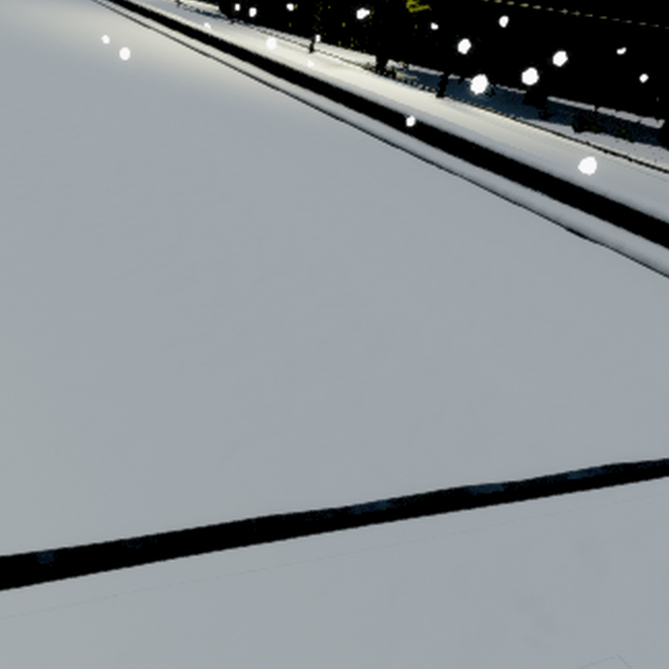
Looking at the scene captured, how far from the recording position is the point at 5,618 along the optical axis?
116 cm

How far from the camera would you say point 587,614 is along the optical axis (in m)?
1.59

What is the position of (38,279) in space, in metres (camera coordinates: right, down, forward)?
(-1.18, -0.21, 2.61)

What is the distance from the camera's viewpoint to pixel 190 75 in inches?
374

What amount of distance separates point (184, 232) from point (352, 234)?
1.08 m

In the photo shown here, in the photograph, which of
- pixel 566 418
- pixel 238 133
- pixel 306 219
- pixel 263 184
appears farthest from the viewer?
pixel 238 133

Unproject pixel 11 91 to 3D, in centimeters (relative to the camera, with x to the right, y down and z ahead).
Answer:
(-277, -201, 587)

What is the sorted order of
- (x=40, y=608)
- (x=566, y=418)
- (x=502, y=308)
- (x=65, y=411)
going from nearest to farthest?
(x=40, y=608)
(x=65, y=411)
(x=566, y=418)
(x=502, y=308)

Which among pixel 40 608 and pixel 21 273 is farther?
pixel 21 273

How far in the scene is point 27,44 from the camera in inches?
348

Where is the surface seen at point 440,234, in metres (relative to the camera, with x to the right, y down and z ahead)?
(0.67, -0.61, 4.63)

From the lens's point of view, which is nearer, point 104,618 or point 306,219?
point 104,618

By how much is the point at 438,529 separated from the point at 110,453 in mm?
911

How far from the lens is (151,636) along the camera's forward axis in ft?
3.96

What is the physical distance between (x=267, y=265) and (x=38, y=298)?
1.20m

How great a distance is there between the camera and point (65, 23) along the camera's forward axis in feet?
40.2

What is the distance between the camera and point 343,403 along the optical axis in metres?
2.26

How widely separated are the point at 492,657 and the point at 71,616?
90cm

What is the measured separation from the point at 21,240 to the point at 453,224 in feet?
9.96

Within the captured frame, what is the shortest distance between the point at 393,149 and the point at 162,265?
488 centimetres

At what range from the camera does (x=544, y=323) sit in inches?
138

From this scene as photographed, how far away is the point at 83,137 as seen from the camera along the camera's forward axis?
4936mm
